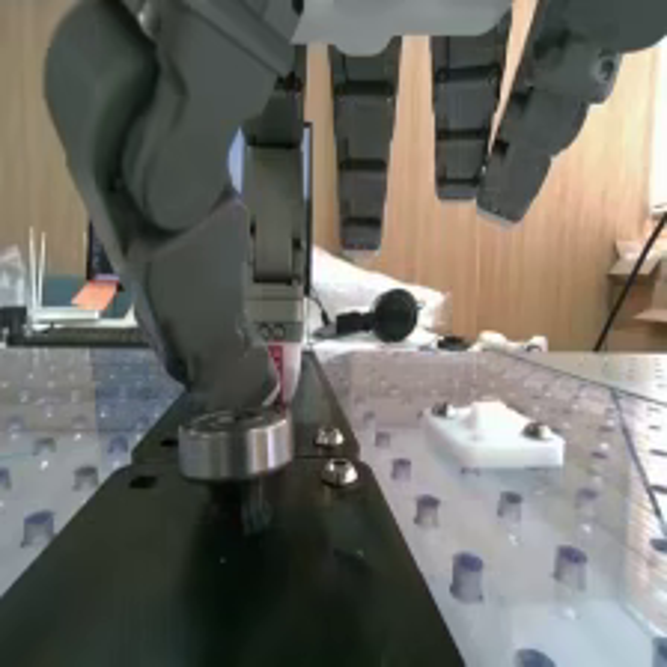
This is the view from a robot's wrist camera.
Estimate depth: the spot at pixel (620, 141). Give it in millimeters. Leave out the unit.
2833

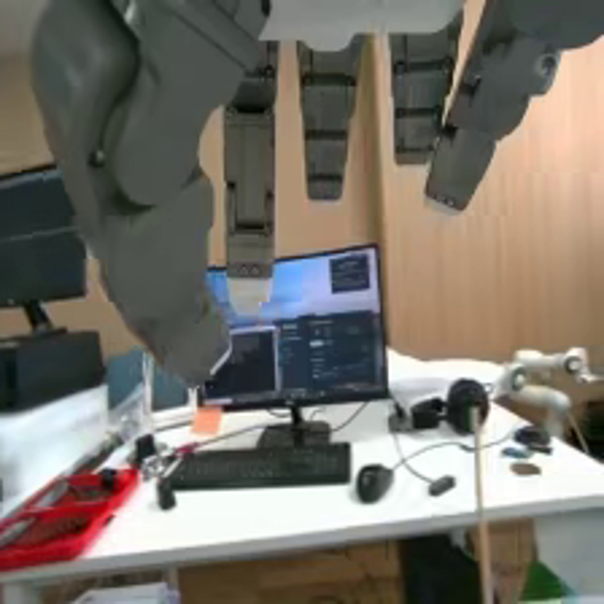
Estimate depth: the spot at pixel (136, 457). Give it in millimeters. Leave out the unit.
1003

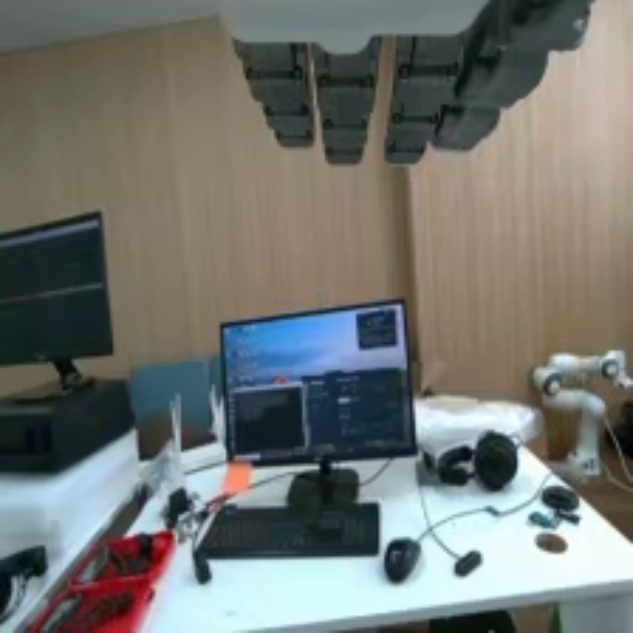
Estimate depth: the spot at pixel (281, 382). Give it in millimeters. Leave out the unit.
1117

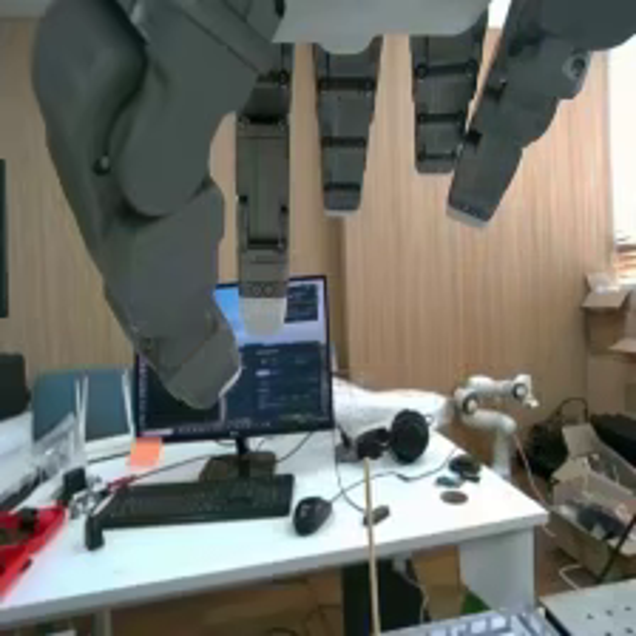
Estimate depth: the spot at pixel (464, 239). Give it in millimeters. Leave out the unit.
2817

